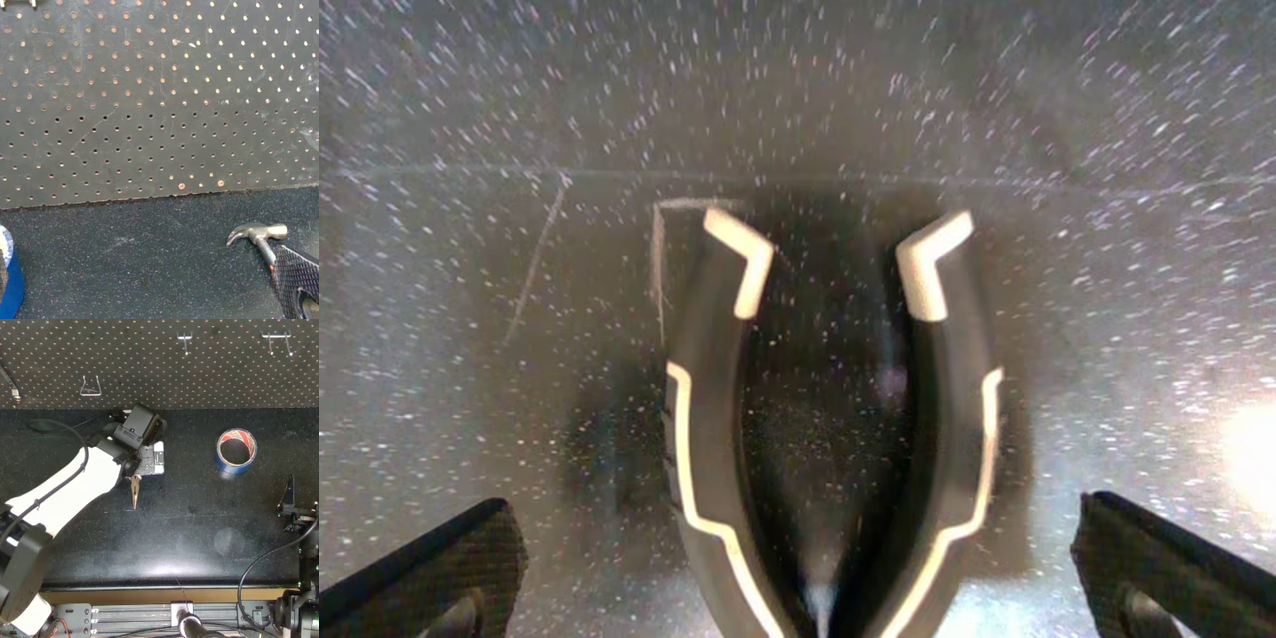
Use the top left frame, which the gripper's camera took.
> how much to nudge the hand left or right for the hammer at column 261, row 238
Right 12.0 cm
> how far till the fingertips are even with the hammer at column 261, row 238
14.9 cm
